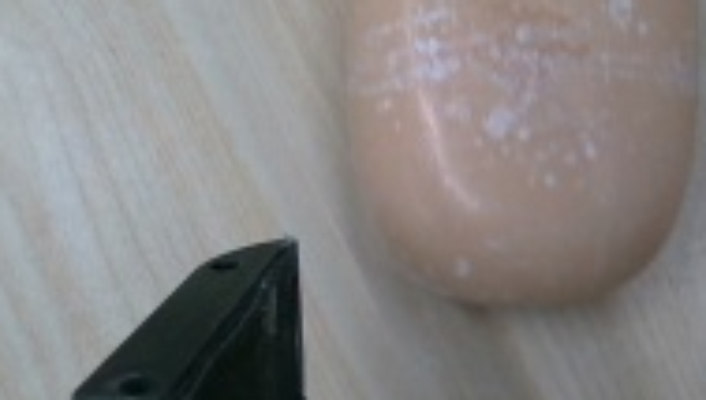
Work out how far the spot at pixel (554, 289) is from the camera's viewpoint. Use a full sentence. The spot at pixel (554, 289) lies at roughly 0.123 metres from the camera.
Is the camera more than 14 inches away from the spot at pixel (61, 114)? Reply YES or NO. NO
